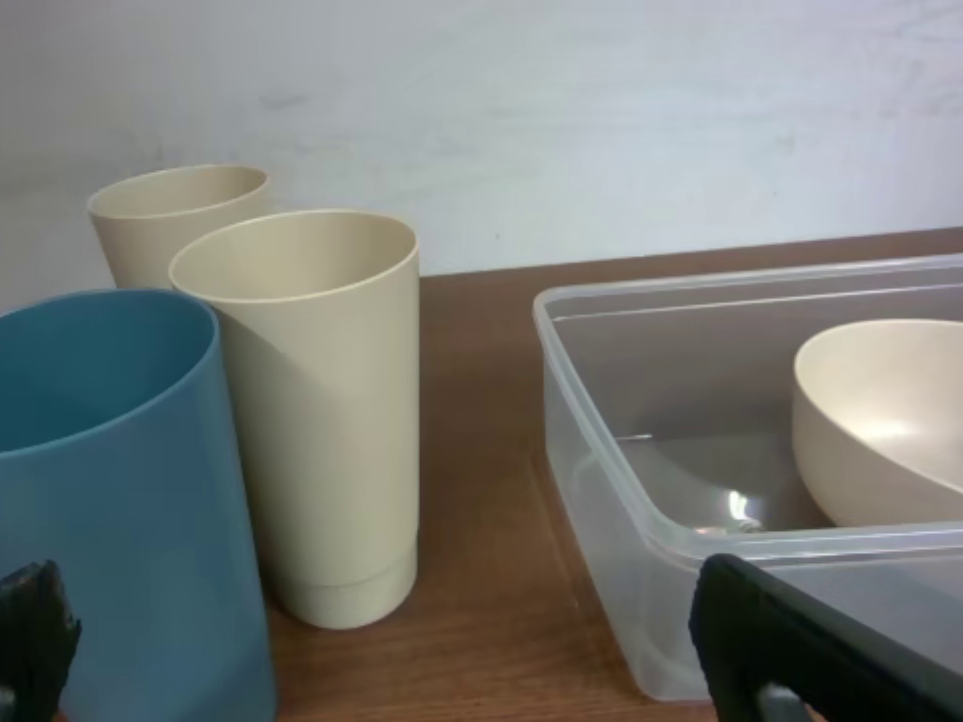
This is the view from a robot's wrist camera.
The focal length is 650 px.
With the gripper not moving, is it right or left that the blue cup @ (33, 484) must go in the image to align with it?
Right
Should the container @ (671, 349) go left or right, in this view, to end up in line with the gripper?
Left
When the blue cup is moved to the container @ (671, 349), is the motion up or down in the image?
Up
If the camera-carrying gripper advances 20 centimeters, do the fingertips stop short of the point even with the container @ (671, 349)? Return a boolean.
True
